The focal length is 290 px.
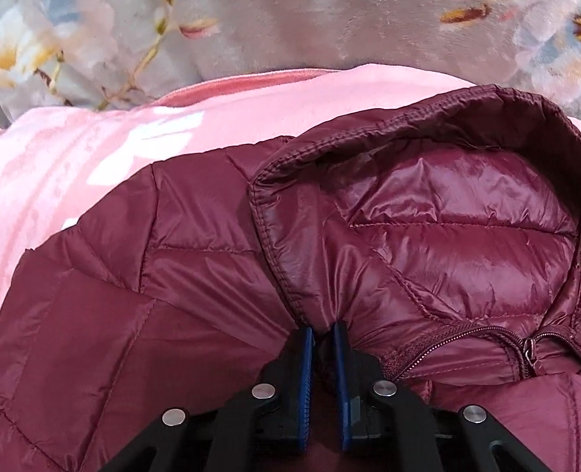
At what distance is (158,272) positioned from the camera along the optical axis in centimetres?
12.5

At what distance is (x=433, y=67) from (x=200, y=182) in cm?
27.5

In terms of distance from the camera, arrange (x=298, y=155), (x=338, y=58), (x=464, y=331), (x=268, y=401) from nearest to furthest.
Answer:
(x=268, y=401) → (x=464, y=331) → (x=298, y=155) → (x=338, y=58)

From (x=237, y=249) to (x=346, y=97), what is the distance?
6.64 inches

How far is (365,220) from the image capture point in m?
0.141

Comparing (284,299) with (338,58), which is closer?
(284,299)

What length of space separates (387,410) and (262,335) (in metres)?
0.060

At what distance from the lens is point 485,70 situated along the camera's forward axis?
23.7 centimetres

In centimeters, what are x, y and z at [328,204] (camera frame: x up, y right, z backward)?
(1.5, 1.8, -13.6)

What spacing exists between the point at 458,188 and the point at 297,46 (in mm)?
218

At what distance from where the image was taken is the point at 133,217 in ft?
0.483

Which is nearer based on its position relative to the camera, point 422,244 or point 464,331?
point 464,331

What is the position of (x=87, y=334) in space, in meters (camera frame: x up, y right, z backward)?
(-0.041, -0.093, -0.102)

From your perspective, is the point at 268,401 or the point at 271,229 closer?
the point at 268,401

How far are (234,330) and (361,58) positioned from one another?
28.4cm

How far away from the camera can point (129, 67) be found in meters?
0.262

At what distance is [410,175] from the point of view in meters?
0.146

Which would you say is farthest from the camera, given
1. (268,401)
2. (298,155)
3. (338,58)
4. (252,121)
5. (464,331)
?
(338,58)

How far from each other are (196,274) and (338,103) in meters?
0.177

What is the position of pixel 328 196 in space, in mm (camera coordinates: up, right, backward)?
(19, 18, -141)

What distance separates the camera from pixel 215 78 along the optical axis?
0.288 metres

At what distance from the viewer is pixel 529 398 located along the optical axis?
0.065m

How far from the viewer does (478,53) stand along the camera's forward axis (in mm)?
219
